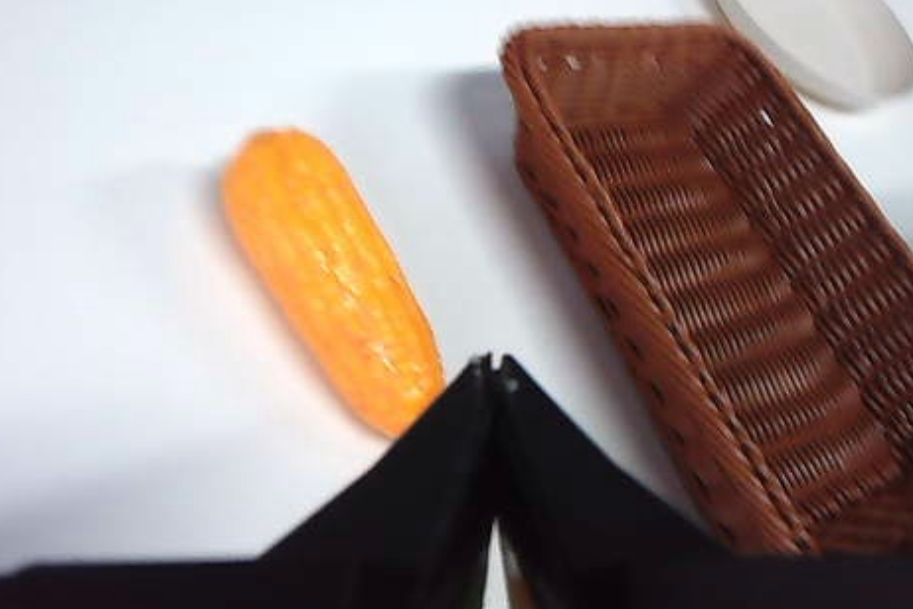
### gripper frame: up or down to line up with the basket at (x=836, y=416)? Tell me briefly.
Shift down.

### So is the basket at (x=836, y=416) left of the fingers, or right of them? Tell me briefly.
Should be right.

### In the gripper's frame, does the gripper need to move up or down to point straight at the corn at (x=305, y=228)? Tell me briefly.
You'd move down.

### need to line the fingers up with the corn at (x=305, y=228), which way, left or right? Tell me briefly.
Confirmed: left.

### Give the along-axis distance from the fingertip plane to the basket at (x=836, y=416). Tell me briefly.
I'd say 25 centimeters.

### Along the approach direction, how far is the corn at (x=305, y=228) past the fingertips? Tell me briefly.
Something like 18 centimeters.

